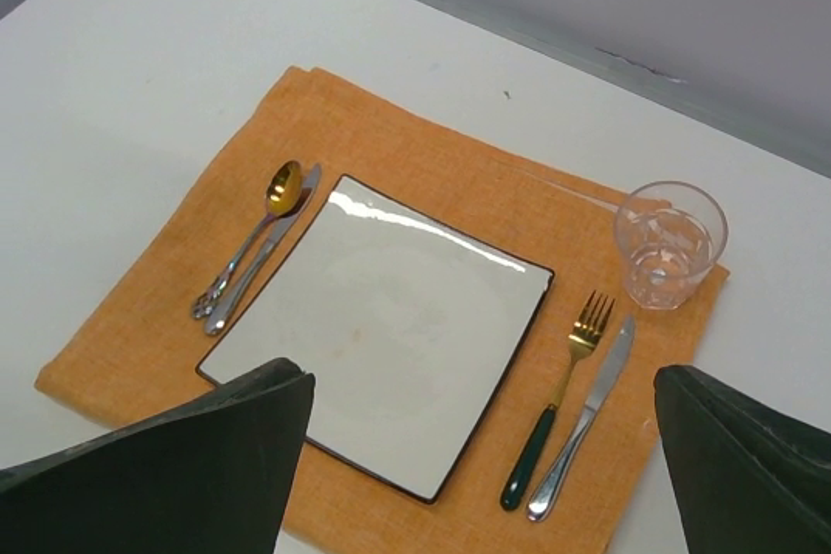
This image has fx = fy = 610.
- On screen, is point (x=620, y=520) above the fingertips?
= no
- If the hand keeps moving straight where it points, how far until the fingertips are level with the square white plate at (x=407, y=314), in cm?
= 23.3
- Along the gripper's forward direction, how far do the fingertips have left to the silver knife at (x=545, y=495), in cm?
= 9.7
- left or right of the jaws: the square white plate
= left
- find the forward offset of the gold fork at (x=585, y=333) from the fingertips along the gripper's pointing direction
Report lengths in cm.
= 22.4
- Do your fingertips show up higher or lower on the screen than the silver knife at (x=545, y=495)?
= higher
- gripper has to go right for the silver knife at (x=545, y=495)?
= yes
